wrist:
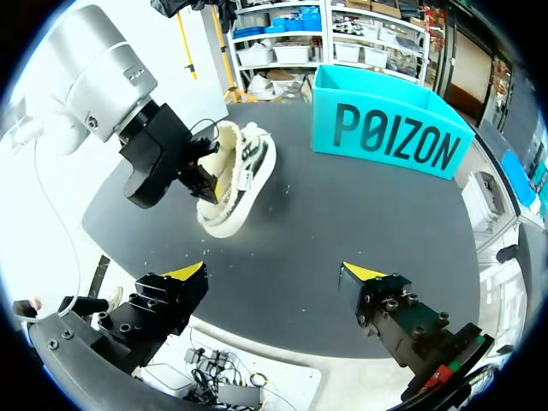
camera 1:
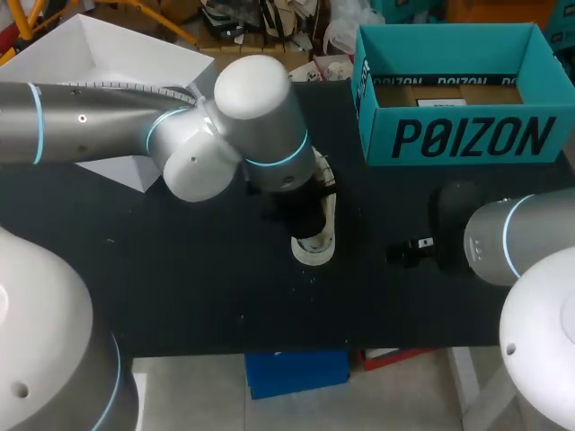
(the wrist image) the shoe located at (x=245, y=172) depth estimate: 28.3 cm
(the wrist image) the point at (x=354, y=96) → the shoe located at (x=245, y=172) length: 24.1 cm
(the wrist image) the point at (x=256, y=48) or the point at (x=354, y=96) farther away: the point at (x=256, y=48)
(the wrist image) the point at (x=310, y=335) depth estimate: 19.0 cm
